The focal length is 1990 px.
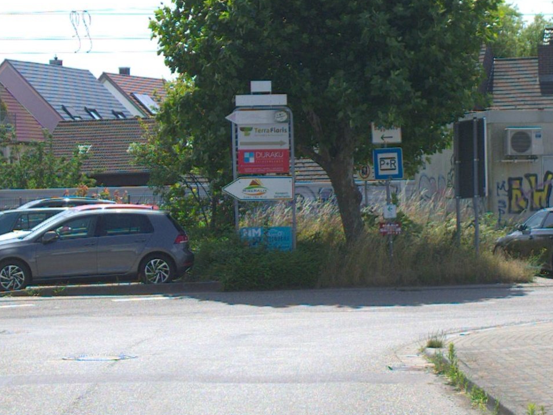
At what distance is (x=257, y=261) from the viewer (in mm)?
36457

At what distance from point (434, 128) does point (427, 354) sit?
54.7 ft

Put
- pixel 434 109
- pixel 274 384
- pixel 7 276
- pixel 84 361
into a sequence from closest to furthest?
pixel 274 384 < pixel 84 361 < pixel 7 276 < pixel 434 109

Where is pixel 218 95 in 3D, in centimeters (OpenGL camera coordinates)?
(-115, 222, -3969)

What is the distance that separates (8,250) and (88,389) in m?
18.9

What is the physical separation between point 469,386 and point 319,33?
831 inches

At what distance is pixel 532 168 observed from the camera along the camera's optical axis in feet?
150

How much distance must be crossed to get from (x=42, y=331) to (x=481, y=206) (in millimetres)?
22991

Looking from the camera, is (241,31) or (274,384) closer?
(274,384)

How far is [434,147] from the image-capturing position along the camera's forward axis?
41.2m

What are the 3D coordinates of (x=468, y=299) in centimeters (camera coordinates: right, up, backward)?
(324, -154, -3366)

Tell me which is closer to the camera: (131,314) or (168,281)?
(131,314)

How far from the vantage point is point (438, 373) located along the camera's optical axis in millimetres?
19187

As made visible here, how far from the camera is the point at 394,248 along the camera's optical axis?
3785cm

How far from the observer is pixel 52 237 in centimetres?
3600

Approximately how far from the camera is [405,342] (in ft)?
77.4

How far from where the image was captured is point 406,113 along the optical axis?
36.7 metres

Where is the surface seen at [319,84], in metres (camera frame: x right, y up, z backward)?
(0.82, 2.31, -37.69)

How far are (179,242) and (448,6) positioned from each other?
6.64 meters

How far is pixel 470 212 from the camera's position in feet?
143

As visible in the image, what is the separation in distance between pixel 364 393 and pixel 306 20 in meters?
21.6

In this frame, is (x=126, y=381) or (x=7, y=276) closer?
(x=126, y=381)

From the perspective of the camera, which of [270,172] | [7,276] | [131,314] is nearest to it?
[131,314]
